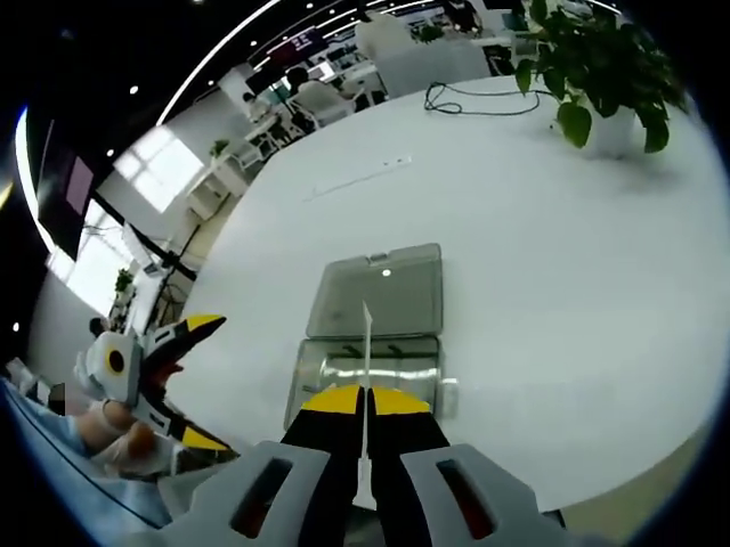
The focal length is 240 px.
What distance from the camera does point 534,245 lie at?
24.9 cm

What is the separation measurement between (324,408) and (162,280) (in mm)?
874

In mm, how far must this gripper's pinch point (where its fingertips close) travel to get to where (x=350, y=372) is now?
162

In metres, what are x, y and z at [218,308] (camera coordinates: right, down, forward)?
(-0.361, 0.068, 0.513)

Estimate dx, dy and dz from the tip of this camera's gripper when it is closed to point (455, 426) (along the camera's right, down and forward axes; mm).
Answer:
(84, 82, 69)

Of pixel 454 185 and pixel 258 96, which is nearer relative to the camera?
pixel 454 185

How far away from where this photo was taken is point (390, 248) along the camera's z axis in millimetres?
356

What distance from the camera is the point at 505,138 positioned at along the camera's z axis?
37.8cm

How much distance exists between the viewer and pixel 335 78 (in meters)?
1.959

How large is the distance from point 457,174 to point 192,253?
4.362 meters

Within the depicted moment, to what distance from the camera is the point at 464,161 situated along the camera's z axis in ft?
1.284

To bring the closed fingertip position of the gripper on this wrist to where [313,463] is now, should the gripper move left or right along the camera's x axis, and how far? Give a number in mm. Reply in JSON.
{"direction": "left", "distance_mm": 18}

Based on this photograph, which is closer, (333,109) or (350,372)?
(350,372)

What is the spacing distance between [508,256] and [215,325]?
354mm

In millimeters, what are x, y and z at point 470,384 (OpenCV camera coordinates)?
(105, 105, 211)

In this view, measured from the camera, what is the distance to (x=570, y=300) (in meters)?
0.195

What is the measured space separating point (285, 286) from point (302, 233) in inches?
5.25

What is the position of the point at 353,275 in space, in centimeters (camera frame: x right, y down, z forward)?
(-1.7, -0.7, 32.7)

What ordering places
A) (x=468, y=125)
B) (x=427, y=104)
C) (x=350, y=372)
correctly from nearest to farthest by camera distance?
(x=350, y=372), (x=468, y=125), (x=427, y=104)

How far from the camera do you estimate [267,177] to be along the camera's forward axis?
2.944 ft

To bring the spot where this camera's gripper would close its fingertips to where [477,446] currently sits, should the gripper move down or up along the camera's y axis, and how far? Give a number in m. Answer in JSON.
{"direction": "down", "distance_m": 0.097}

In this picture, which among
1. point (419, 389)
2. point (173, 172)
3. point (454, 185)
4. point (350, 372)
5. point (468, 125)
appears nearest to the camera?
point (419, 389)

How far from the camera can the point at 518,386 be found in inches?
7.28

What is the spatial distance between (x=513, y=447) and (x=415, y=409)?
17.0cm

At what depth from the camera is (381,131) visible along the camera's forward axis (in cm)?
63.3

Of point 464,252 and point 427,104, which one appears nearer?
point 464,252

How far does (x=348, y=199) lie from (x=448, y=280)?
11.65 inches
